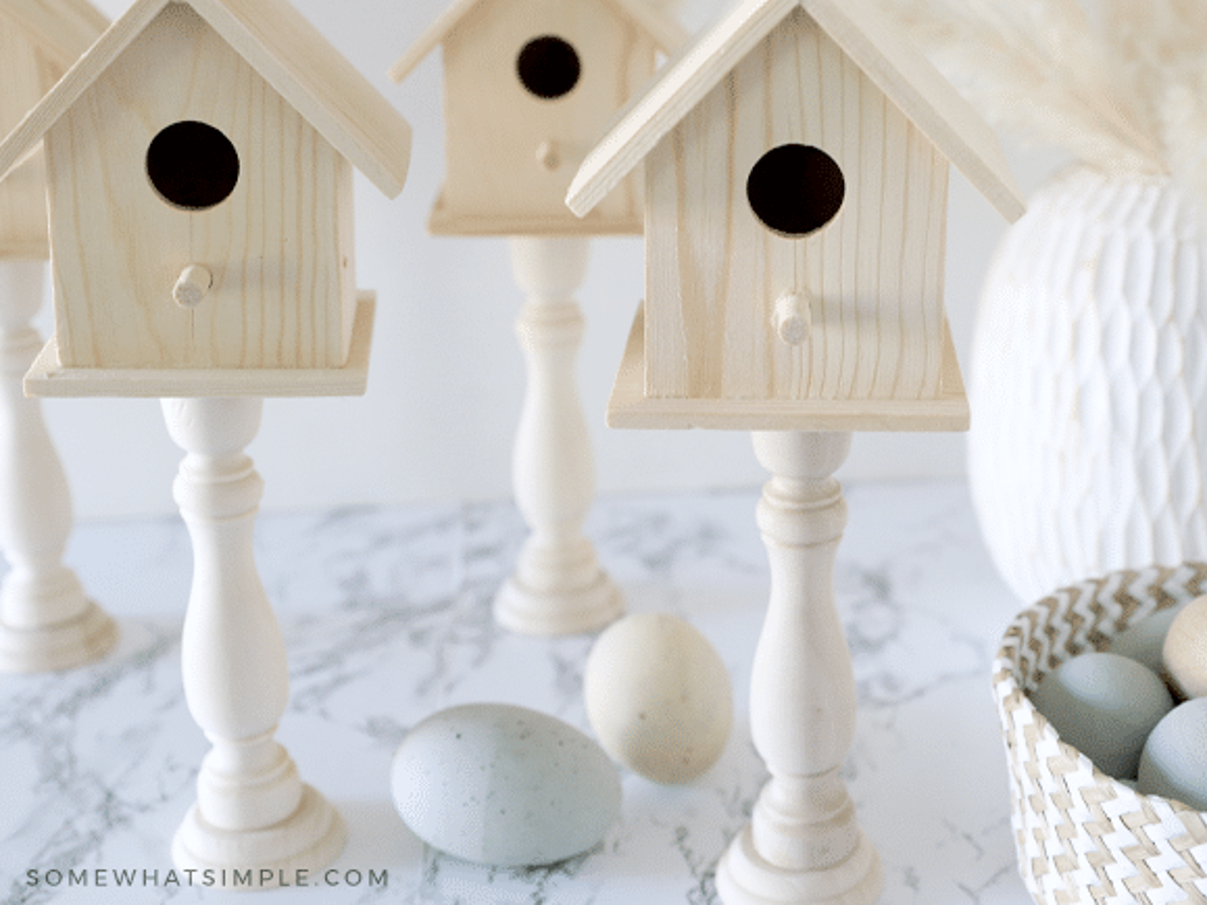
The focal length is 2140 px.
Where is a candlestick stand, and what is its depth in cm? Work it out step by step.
Pixel: (238, 668)
Endpoints: (205, 401), (263, 885)
Size in the image = √((263 − 205)² + (885 − 401)²) = 487 px
Physical size ≈ 12.8 cm
Depth = focal length × physical size ÷ size in the image = 2140 × 12.8 ÷ 487 = 56.2 cm
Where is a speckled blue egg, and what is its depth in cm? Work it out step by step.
Pixel: (503, 785)
Endpoints: (390, 768), (620, 801)
Size in the image = √((620 − 390)² + (801 − 768)²) = 232 px
Physical size ≈ 6.0 cm
Depth = focal length × physical size ÷ size in the image = 2140 × 6.0 ÷ 232 = 55.3 cm
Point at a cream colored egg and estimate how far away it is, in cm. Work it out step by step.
Pixel: (659, 697)
Endpoints: (624, 618), (693, 776)
Size in the image = √((693 − 624)² + (776 − 618)²) = 172 px
Physical size ≈ 4.8 cm
Depth = focal length × physical size ÷ size in the image = 2140 × 4.8 ÷ 172 = 59.7 cm
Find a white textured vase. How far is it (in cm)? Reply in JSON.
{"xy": [1180, 384], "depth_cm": 61.4}
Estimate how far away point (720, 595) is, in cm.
70.7
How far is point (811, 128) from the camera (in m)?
0.50
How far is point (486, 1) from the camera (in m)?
0.63
